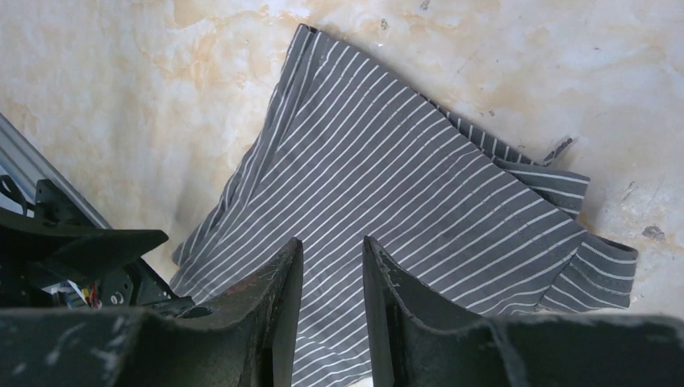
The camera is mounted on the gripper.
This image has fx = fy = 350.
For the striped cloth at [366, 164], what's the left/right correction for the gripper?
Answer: right: 1.9 centimeters
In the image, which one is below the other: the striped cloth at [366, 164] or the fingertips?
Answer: the fingertips
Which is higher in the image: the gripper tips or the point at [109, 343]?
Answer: the gripper tips
